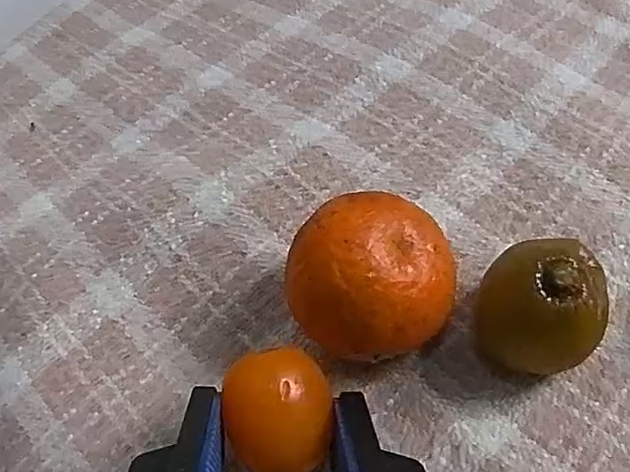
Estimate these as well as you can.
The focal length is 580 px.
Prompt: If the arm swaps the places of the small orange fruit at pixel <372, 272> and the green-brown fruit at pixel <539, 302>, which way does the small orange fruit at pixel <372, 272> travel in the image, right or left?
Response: Right.

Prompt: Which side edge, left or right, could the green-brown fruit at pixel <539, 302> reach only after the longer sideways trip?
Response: Left.

